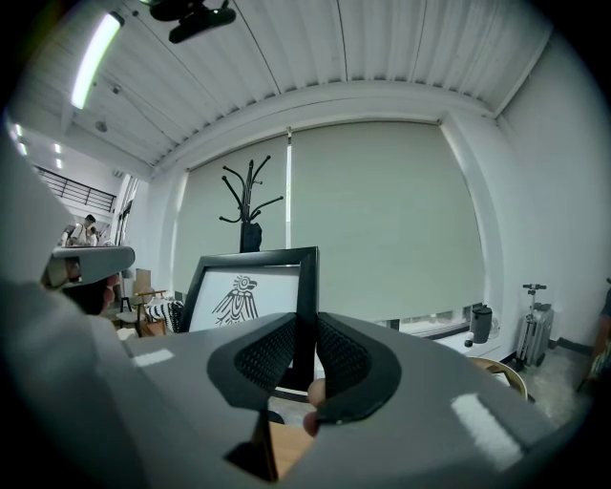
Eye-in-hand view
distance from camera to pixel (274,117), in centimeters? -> 125.4 cm
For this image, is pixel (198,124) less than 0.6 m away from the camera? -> no
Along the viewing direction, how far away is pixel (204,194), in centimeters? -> 157.1 cm
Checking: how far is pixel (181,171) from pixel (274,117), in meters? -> 1.701 m
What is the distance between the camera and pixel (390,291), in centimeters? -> 93.3 cm
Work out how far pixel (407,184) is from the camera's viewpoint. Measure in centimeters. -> 100.6 cm
